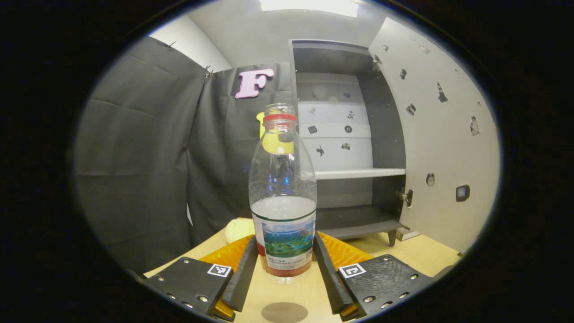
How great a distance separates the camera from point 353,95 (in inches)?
26.17

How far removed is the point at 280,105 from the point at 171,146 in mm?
959

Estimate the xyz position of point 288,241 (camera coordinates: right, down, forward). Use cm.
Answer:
(0.2, 7.3, 10.0)

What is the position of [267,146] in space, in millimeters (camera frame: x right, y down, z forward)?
(-15, -15, 114)

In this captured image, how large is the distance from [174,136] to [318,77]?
1.024 metres

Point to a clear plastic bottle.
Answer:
(283, 202)

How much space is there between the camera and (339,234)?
1.169ft

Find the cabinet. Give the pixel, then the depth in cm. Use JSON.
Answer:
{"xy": [350, 148], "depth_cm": 65.4}

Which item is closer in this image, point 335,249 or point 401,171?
point 335,249

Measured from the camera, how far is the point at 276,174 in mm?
107

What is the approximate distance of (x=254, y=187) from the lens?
11.2cm

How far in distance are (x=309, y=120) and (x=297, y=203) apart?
2.150ft

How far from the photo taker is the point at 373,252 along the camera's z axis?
365 mm

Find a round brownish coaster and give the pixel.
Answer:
(284, 312)

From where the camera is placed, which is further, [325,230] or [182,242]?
[182,242]

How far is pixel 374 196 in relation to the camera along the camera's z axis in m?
0.576

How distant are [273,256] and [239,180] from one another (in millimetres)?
811

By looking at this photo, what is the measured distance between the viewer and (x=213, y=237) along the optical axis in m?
0.530

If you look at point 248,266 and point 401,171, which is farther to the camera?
point 401,171

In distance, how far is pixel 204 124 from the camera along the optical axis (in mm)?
878
